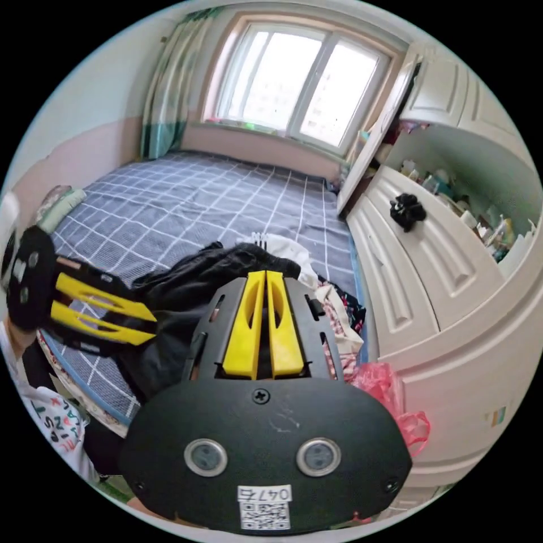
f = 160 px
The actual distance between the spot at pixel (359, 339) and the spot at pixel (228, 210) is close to 87.4 cm.
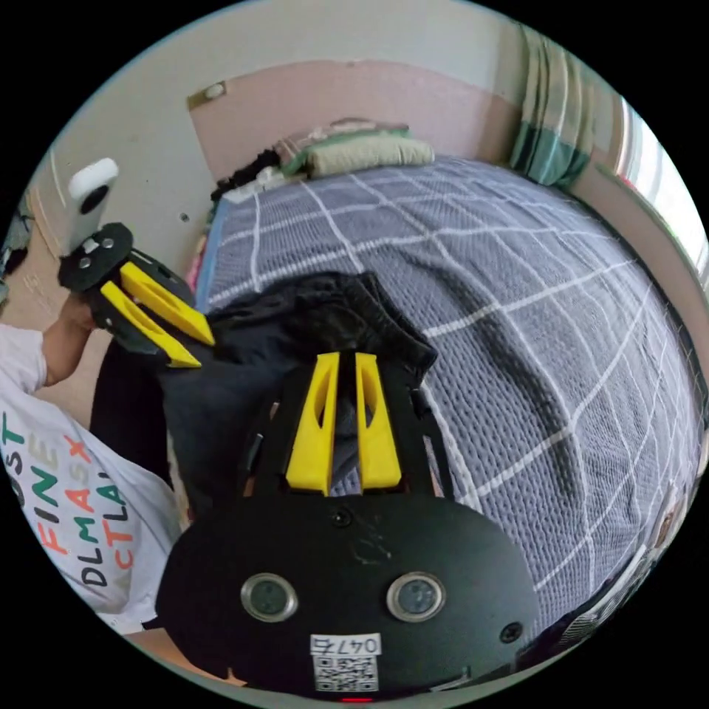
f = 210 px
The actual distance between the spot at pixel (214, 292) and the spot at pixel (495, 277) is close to 45.7 cm.
